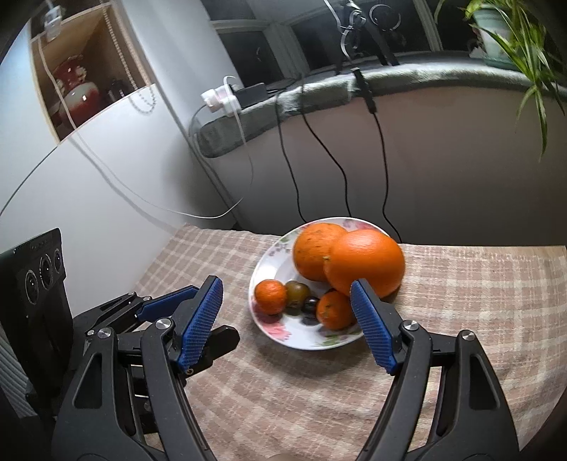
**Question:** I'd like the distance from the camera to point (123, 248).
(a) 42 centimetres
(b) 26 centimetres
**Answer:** a

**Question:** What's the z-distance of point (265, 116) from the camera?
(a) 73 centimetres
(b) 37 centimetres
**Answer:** b

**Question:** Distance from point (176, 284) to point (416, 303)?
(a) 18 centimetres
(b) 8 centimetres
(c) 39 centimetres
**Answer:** c

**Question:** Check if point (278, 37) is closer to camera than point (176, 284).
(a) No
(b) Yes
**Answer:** a

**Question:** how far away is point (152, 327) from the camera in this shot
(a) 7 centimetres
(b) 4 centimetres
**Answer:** a

